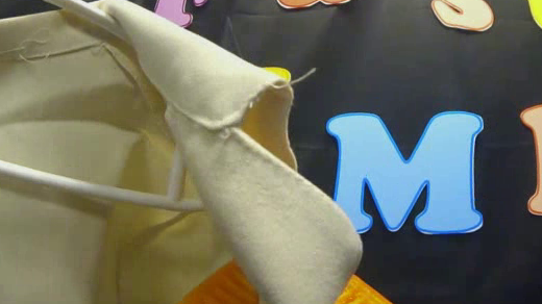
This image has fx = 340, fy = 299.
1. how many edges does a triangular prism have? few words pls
nine edges
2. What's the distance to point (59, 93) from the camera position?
Roughly 14.0 cm.
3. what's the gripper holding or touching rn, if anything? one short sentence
I can't tell, since no gripper fingers are clearly visible in the photo.
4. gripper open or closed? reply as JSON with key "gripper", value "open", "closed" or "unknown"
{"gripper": "unknown"}
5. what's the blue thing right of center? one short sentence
It's a blue letter M.
